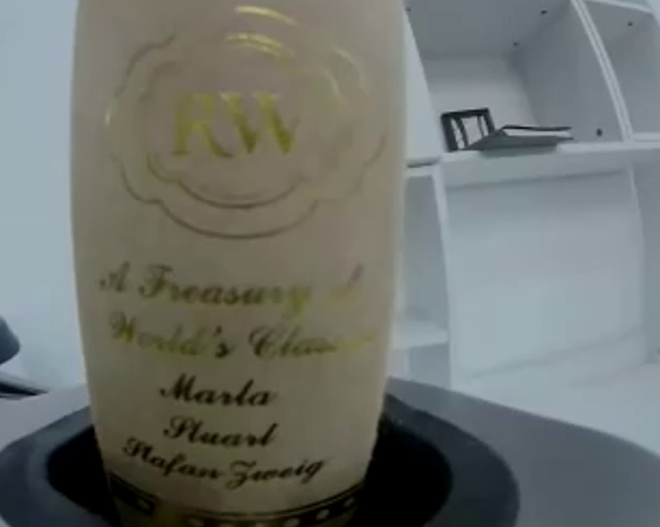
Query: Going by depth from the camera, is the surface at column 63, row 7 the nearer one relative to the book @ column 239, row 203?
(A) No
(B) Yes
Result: A
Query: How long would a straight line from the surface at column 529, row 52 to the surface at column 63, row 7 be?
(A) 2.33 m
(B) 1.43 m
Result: B
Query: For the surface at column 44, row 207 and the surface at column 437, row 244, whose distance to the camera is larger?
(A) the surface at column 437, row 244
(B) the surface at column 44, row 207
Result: B
